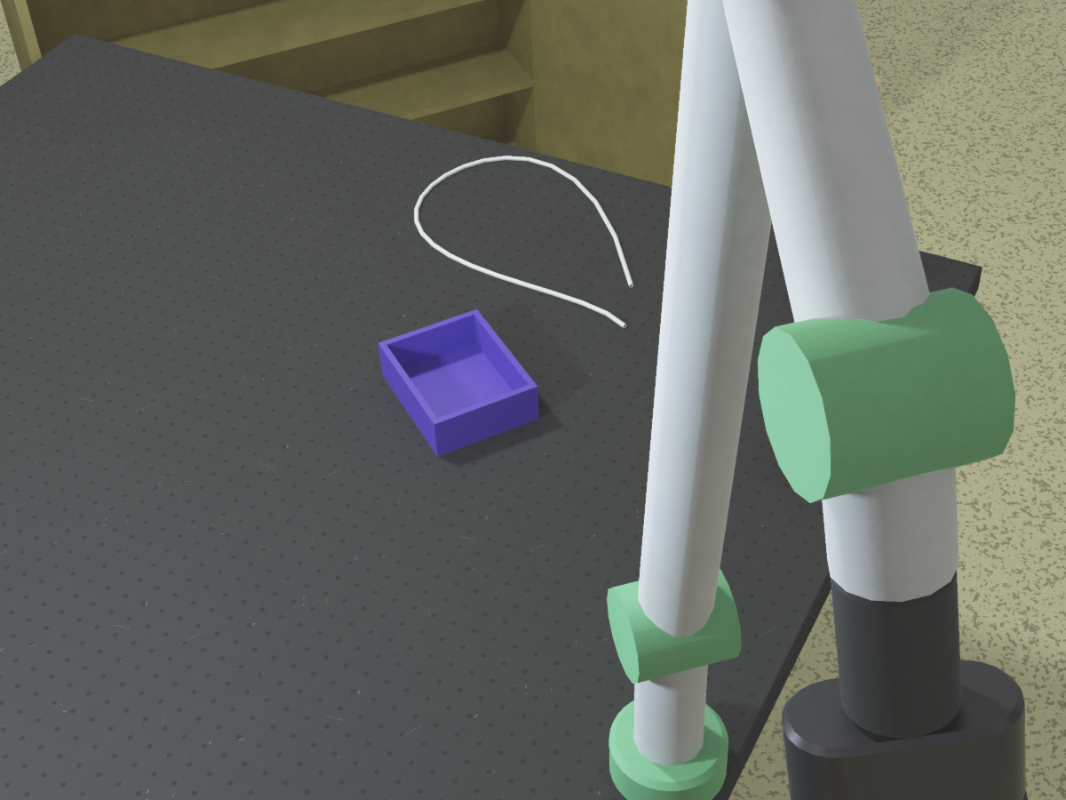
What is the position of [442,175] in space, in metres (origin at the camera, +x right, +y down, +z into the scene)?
(-0.091, -0.227, 1.576)

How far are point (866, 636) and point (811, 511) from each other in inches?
26.51

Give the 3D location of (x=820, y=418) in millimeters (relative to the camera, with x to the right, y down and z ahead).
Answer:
(91, 6, 494)

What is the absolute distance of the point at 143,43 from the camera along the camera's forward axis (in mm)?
2693

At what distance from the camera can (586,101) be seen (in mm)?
2867

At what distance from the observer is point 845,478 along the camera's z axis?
1.644 ft

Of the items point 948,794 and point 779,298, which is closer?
point 948,794

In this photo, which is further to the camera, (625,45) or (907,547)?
(625,45)

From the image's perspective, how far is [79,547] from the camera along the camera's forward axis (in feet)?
4.000

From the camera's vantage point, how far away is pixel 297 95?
1.710 metres

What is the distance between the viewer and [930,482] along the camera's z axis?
518mm

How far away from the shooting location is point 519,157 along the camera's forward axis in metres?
1.595

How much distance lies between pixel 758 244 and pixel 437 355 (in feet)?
2.301

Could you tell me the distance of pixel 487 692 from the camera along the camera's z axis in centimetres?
110.0

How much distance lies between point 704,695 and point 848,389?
525mm

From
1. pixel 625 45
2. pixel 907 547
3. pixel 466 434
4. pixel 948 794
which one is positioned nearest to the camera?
pixel 907 547

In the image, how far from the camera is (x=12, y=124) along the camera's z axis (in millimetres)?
1687

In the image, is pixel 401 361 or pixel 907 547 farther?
pixel 401 361

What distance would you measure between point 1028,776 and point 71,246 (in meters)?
1.363

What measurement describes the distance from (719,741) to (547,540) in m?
0.245

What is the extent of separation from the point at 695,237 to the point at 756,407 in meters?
0.641

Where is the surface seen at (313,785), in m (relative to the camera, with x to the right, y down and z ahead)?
(-0.148, 0.259, 1.049)

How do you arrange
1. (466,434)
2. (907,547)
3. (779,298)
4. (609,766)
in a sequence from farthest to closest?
(779,298)
(466,434)
(609,766)
(907,547)
